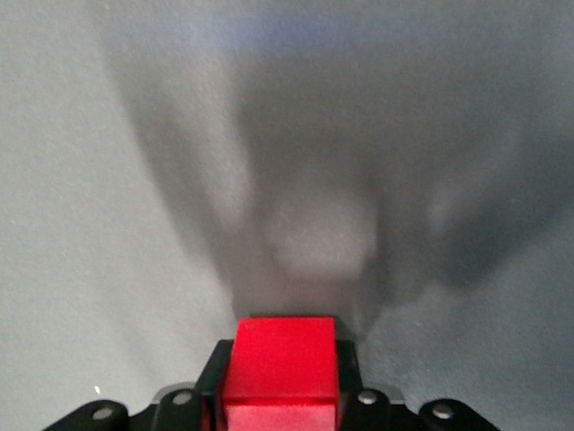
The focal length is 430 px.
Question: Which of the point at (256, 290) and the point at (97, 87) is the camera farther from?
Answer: Farther: the point at (256, 290)

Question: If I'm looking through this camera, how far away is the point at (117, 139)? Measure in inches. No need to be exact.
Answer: 5 inches.

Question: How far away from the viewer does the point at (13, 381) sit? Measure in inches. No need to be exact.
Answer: Close to 8 inches.

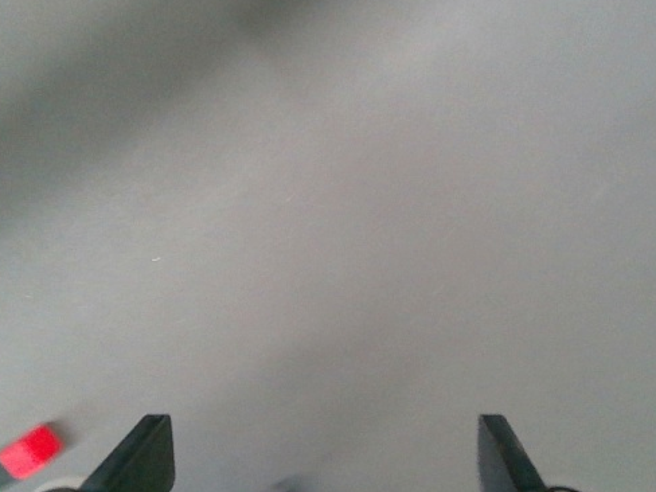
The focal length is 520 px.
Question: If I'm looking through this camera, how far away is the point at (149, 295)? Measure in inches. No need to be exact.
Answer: 22 inches.

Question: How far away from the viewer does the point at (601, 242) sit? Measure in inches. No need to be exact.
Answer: Close to 20 inches.

